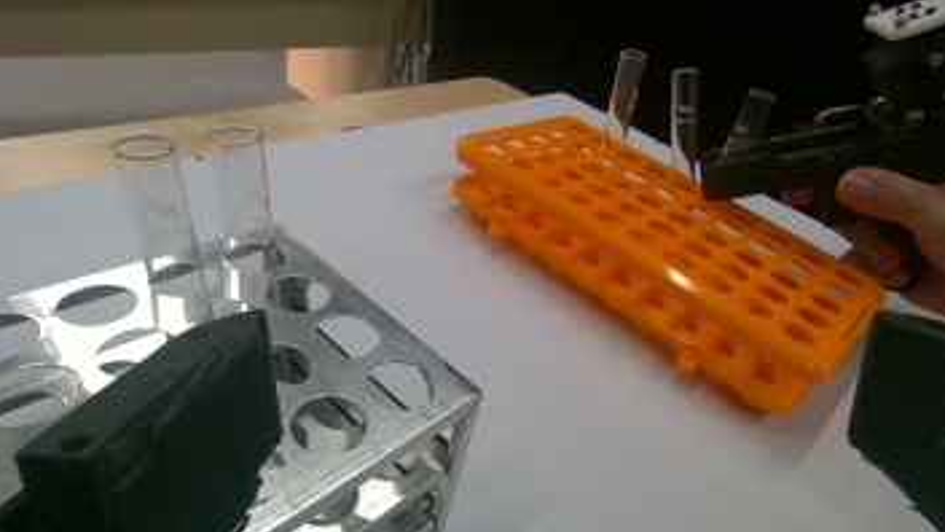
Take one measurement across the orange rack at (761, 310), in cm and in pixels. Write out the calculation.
Actual size ≈ 23.7 cm
Edge pixels: (458, 150), (842, 360)
Size in pixels = √((842 - 458)² + (360 - 150)²) = 438 px
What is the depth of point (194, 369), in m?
0.07
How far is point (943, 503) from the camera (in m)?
0.07
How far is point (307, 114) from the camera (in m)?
0.50
